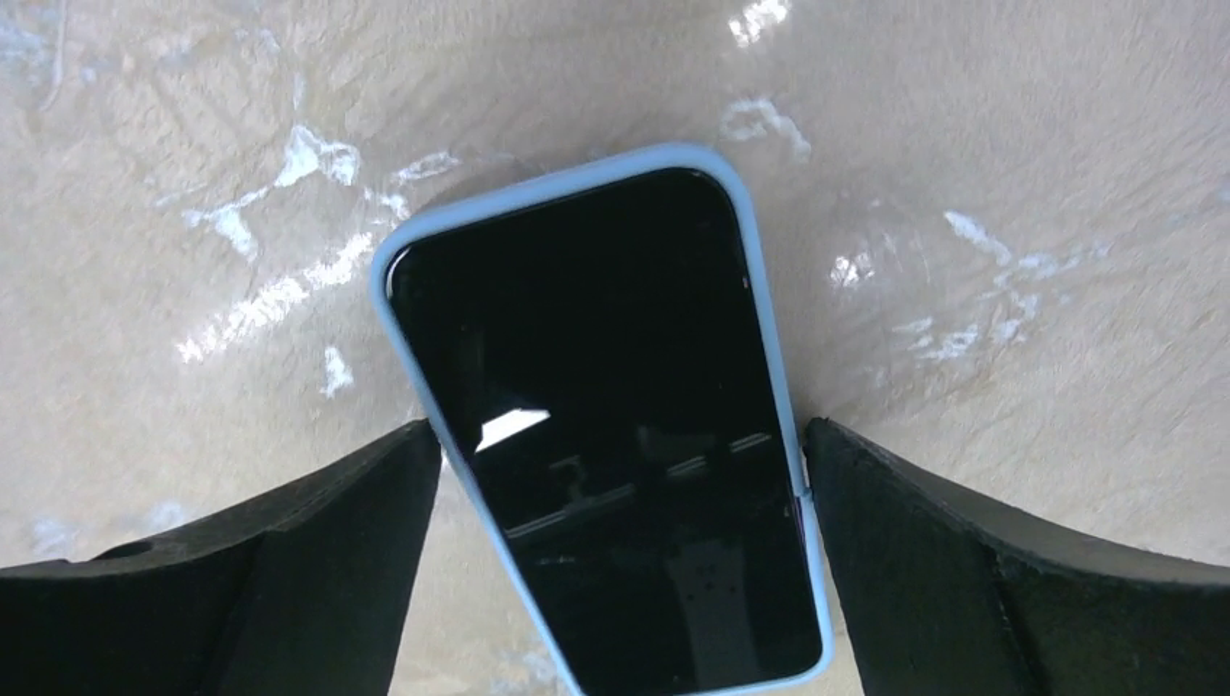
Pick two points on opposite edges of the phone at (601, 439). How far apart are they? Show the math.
Real span ≈ 7.6 cm
Opposite edges: (456, 469), (787, 401)
Span in pixels = sqrt((787 - 456)^2 + (469 - 401)^2) = 338 px
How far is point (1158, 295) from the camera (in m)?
0.133
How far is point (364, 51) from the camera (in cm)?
11.4
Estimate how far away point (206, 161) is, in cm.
12.4
